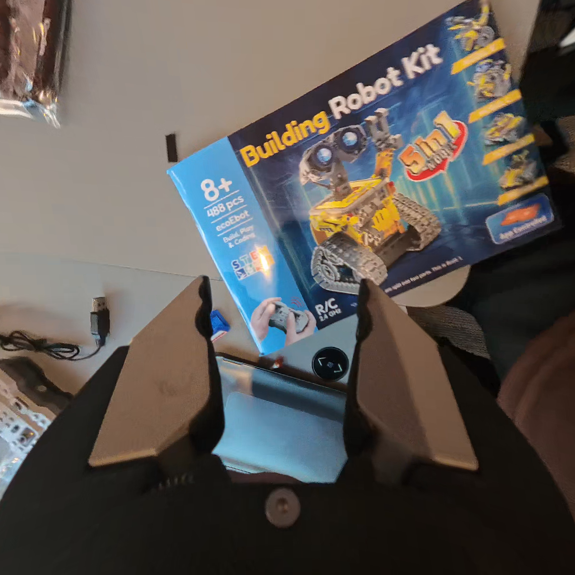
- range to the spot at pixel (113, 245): 191mm
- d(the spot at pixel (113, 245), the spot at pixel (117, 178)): 42mm
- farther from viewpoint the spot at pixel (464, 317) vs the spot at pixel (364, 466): the spot at pixel (464, 317)
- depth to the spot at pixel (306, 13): 168mm
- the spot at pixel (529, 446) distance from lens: 61mm
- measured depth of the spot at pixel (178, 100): 178mm
